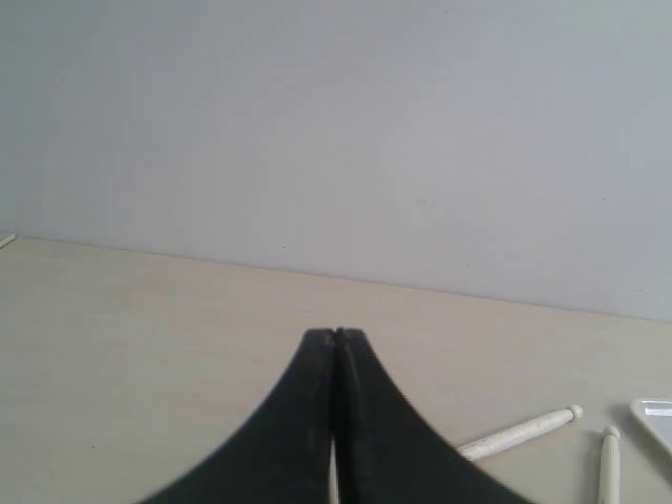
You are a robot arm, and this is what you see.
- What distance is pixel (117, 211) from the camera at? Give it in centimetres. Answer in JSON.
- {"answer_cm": 67.3}
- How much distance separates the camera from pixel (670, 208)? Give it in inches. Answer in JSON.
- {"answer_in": 26.7}
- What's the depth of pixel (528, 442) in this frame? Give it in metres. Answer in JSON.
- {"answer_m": 0.460}
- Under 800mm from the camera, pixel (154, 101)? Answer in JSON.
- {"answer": true}
